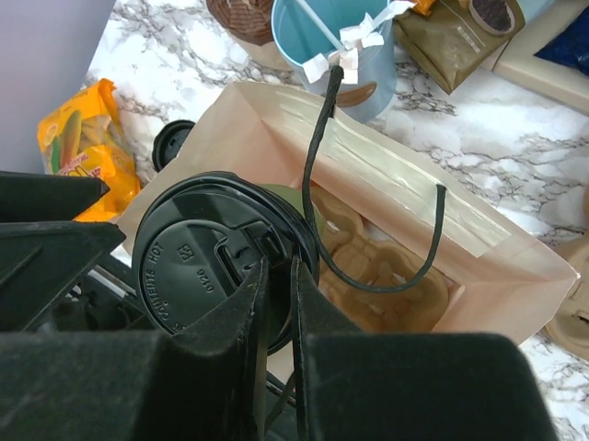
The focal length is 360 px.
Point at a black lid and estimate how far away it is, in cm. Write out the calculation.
Position in the image: (168, 141)
Opposite edges: (154, 166), (181, 119)
Apparent size = √((181 - 154)² + (166 - 119)²) = 54 px
Actual size ≈ 7.8 cm
Depth = focal length × actual size / apparent size = 360 × 7.8 / 54 = 52.0 cm
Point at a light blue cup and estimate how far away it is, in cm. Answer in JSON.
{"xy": [299, 40], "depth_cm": 35.5}
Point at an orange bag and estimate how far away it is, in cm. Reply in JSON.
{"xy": [80, 135], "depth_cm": 48.6}
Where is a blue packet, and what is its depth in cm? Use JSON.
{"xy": [567, 50], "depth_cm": 35.5}
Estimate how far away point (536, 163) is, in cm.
39.4
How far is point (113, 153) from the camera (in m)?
0.483
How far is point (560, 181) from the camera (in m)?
0.387
